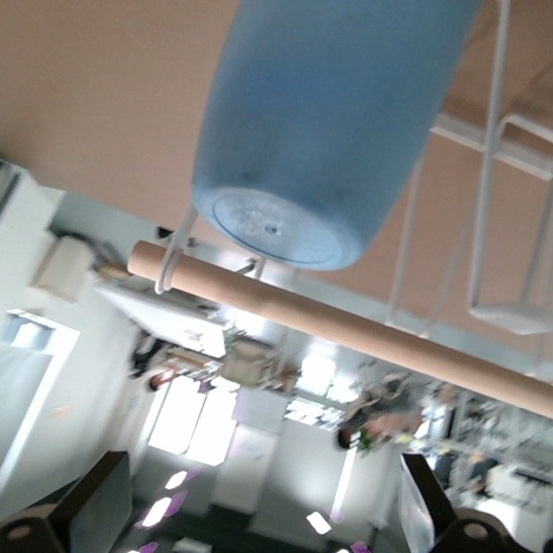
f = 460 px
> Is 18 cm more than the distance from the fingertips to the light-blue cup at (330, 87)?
yes
